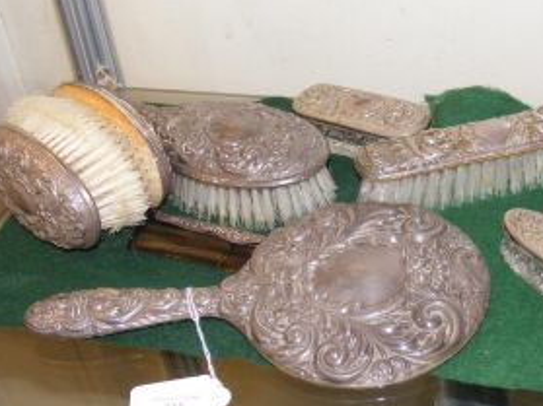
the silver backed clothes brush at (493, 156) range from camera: 804 mm
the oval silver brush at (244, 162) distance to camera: 789 mm
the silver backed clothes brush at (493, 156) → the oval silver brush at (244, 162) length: 146 mm
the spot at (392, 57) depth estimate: 946 mm
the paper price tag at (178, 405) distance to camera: 725 mm
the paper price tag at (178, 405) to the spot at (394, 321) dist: 123 mm
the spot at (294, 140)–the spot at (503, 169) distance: 127 mm
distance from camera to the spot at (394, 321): 717 mm
